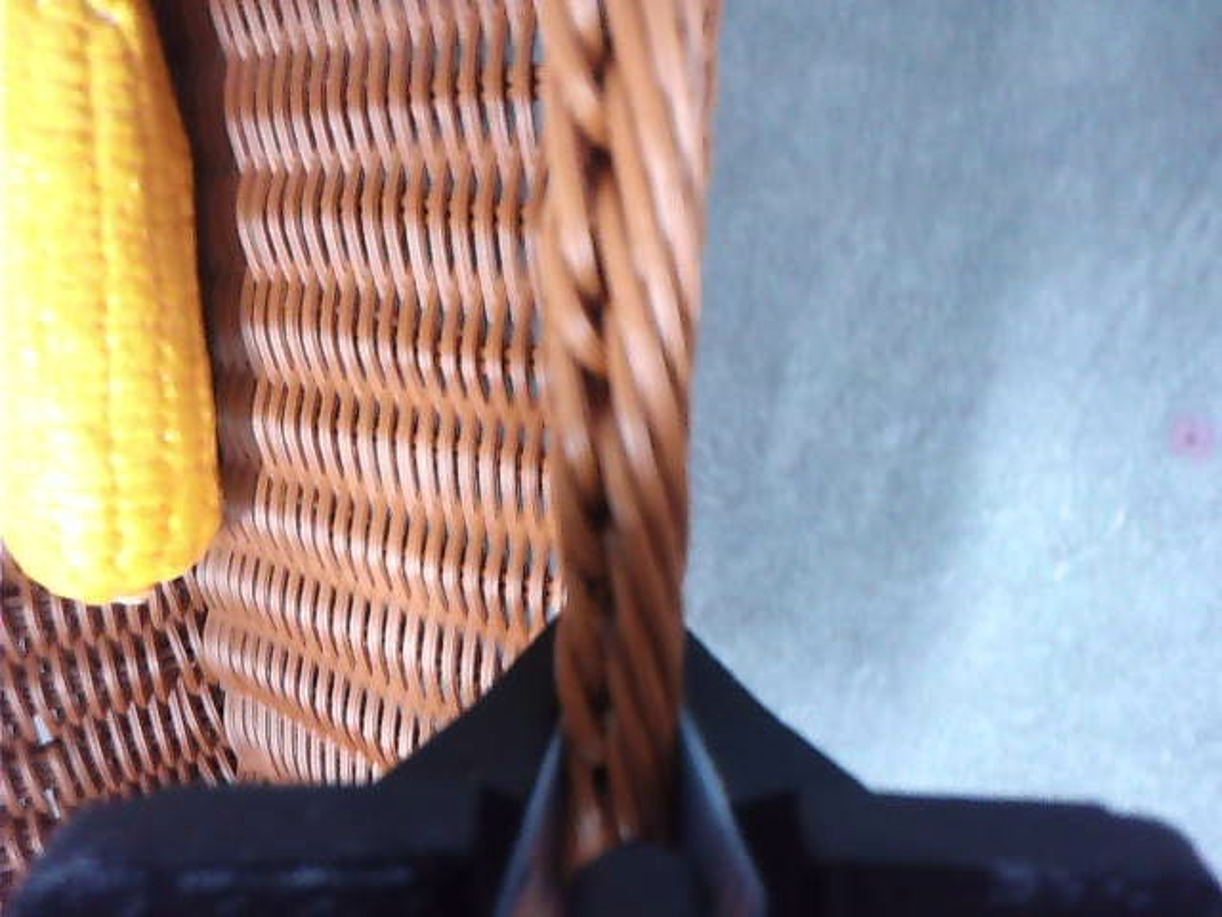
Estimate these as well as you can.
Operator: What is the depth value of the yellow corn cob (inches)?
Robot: Along the camera's viewing axis, the yellow corn cob is 7.8 inches out.
